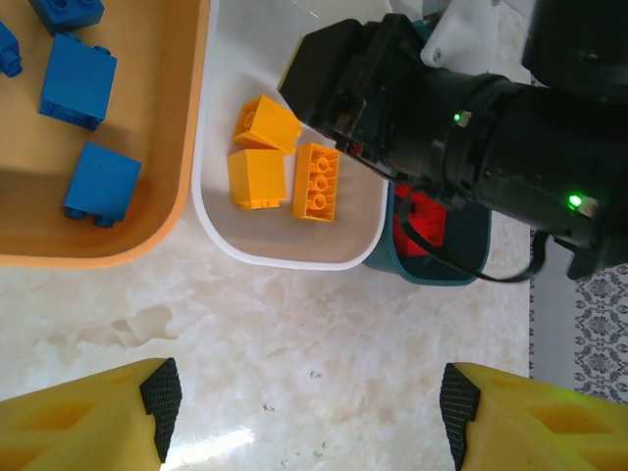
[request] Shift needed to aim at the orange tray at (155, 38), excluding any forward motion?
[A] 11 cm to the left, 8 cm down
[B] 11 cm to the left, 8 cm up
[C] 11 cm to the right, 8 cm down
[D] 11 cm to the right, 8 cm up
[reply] B
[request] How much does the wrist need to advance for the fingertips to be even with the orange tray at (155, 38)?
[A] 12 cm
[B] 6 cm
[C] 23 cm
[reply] C
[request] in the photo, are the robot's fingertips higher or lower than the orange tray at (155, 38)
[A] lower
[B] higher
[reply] A
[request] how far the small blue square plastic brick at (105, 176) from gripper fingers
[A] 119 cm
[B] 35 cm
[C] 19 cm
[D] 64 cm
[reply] C
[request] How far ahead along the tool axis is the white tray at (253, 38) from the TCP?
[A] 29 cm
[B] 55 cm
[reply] A
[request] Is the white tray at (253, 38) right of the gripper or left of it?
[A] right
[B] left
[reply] B
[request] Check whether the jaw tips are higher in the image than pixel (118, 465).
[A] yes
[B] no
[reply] A
